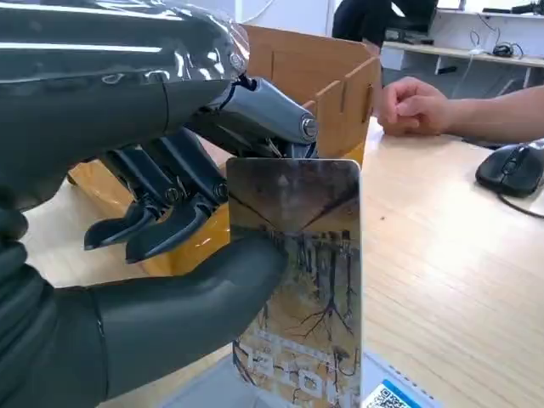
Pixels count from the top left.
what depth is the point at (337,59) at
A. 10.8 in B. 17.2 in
A

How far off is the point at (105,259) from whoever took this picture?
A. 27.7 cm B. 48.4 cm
A

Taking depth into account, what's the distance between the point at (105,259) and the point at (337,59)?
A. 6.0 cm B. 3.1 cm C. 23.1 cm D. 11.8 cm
C

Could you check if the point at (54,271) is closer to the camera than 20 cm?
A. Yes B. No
B

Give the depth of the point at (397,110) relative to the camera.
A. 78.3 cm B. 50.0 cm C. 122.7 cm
B

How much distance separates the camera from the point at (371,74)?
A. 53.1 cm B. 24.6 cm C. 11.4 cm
B

